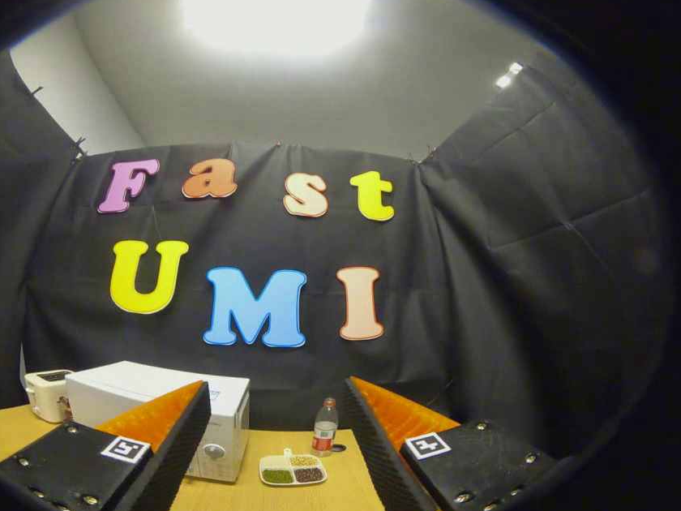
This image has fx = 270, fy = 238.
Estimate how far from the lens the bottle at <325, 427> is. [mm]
526 millimetres
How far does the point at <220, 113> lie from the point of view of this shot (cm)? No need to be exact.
181 centimetres
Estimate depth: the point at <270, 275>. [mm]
859 millimetres
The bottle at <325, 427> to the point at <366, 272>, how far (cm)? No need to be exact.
62 centimetres
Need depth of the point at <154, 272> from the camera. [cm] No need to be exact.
73 centimetres
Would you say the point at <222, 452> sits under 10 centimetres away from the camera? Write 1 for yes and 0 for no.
0
